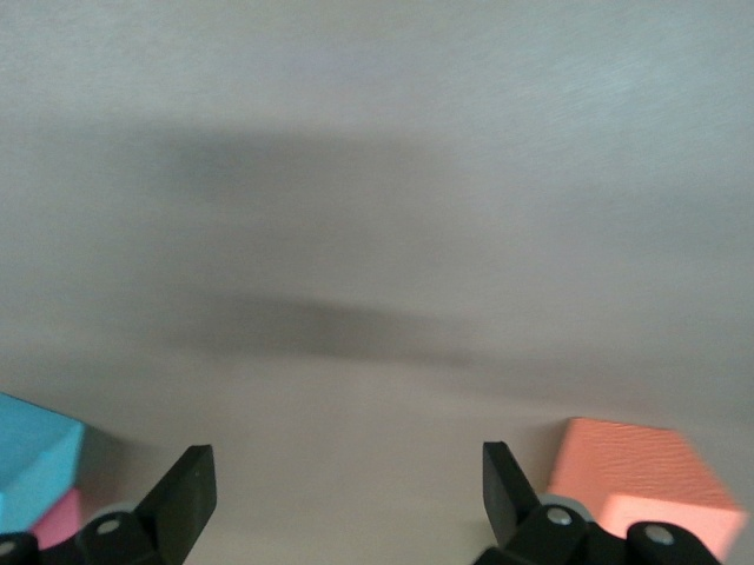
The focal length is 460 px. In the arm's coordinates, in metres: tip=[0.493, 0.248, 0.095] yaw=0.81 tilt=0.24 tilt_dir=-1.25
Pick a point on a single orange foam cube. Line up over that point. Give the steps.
Single orange foam cube: at (645, 473)
Where the gripper would land: (378, 333)
Offset right in the picture ≈ 0.139 m
Offset up in the picture ≈ -0.056 m
Picture right, in the arm's axes = (cos(yaw), sin(yaw)) = (cos(0.81), sin(0.81)) = (0.689, 0.724)
Picture up, in the arm's axes = (-sin(yaw), cos(yaw)) = (-0.724, 0.689)
Move = offset right × picture right + offset up × picture up = 0.139 × (0.689, 0.724) + (-0.056) × (-0.724, 0.689) = (0.136, 0.062) m
Target = tip + move = (0.493, 0.248) + (0.136, 0.062) = (0.629, 0.310) m
Length of the move = √(0.136² + 0.062²) = 0.149 m
Lined up to begin with (within 0.02 m)? 0.149 ≥ 0.02, so no
